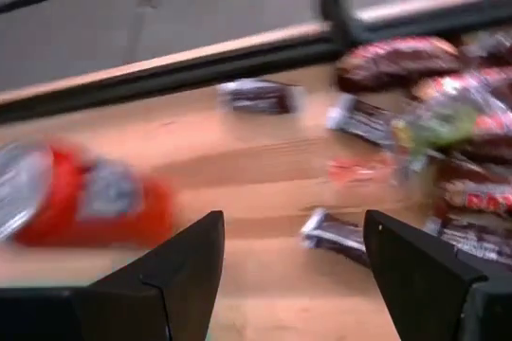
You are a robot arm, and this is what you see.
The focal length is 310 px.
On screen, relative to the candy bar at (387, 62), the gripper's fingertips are lower.
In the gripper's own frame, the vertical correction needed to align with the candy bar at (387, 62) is 5 centimetres up.
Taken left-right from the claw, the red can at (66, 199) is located 12 centimetres left.
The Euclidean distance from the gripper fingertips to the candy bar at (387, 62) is 17 centimetres.
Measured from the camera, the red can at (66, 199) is 16 centimetres away.
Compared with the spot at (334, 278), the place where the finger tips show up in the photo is higher.
